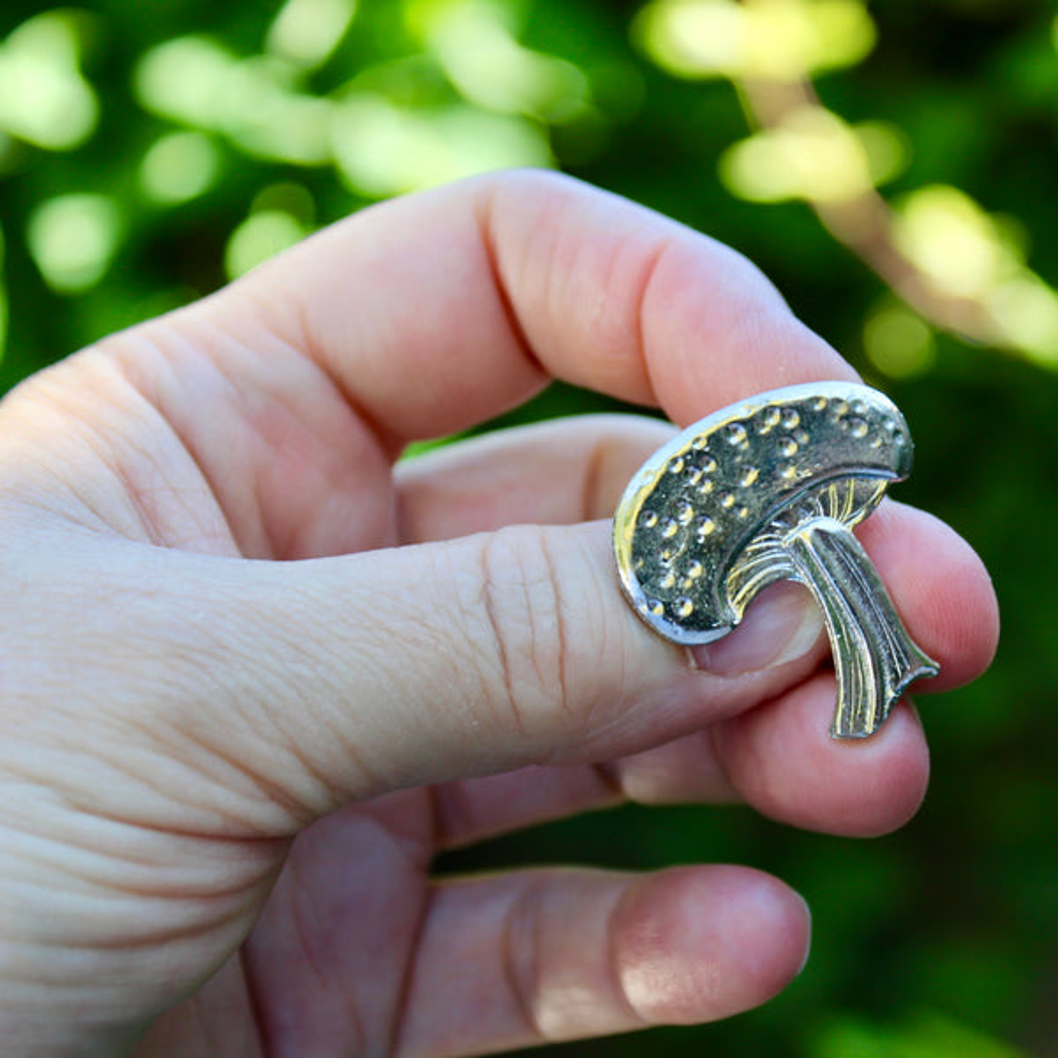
To pick up the metal jewelry piece, how wide is it across?
3.0 cm

i need the depth for the metal jewelry piece
17.2 cm

